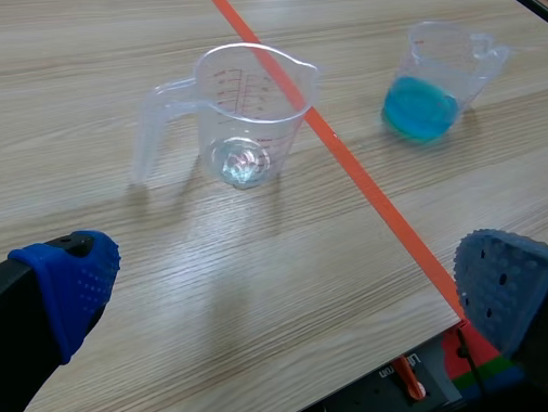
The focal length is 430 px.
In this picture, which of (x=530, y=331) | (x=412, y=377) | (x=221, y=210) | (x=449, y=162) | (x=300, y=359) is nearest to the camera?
(x=530, y=331)

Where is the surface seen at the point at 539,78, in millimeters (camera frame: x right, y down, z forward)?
(365, -175, 609)

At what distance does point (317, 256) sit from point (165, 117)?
160 mm

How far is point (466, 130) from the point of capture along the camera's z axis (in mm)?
496

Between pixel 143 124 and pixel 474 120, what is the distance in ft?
1.27

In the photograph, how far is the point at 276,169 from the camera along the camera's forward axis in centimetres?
37.7

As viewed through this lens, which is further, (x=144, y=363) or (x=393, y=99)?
(x=393, y=99)

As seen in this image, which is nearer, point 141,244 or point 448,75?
point 141,244

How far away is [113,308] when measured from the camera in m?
0.28

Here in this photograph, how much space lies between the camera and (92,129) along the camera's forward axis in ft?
1.24

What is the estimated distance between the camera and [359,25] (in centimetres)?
59.5

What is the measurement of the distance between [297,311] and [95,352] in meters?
0.14

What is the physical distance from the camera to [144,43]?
1.541ft

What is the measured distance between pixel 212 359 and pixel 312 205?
0.534ft

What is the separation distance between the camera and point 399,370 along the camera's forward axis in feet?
1.68

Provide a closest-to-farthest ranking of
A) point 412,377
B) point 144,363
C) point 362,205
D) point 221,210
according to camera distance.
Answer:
point 144,363
point 221,210
point 362,205
point 412,377

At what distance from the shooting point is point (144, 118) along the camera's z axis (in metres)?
0.31

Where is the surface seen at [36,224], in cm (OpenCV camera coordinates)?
(-17.8, 1.4, 30.8)

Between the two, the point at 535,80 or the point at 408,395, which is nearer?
the point at 408,395

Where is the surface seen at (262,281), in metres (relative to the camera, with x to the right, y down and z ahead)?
(-0.009, 0.057, 0.321)

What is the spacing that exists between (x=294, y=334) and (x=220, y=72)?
0.22 meters

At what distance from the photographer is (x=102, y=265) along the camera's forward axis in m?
0.10

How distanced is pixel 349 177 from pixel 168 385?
24.7cm
